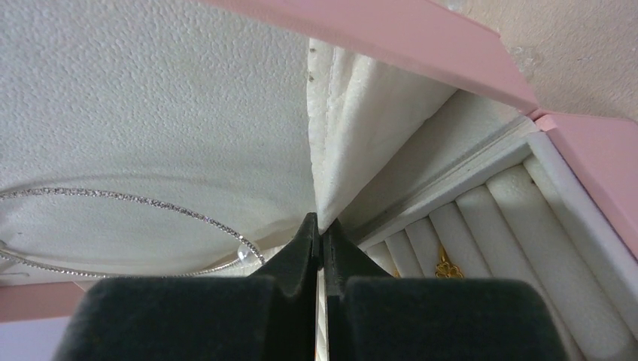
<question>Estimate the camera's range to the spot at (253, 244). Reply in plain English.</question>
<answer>Along the camera's viewing axis, the spot at (253, 244) is 172 millimetres out.</answer>
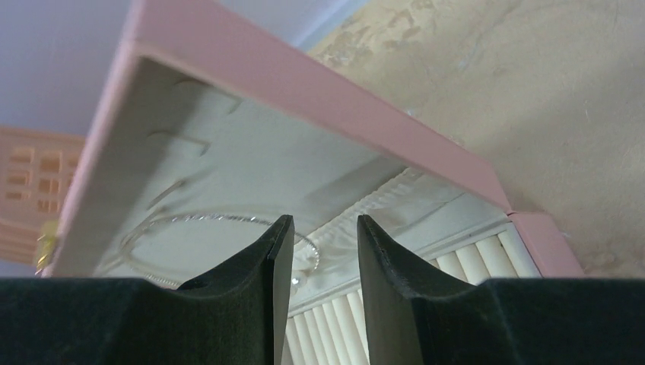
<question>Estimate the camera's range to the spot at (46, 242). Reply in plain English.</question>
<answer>Along the camera's viewing axis, the spot at (46, 242) is 125 millimetres out.</answer>
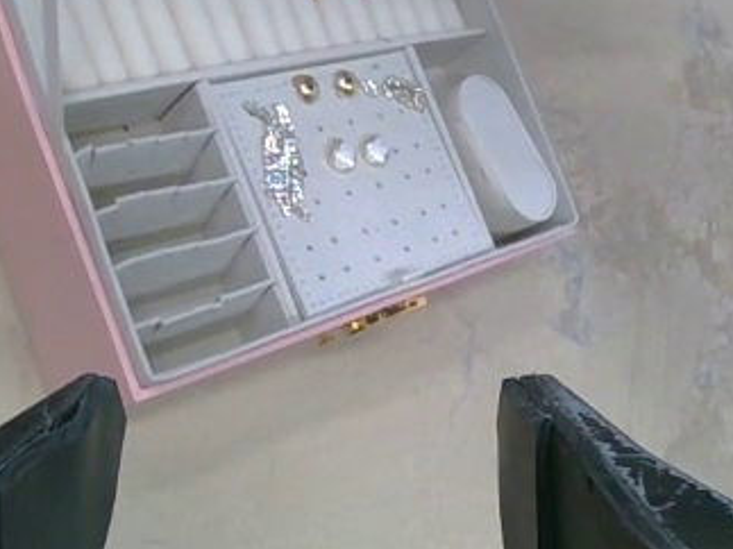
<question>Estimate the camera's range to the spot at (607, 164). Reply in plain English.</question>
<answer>Along the camera's viewing axis, the spot at (607, 164) is 603 millimetres out.</answer>
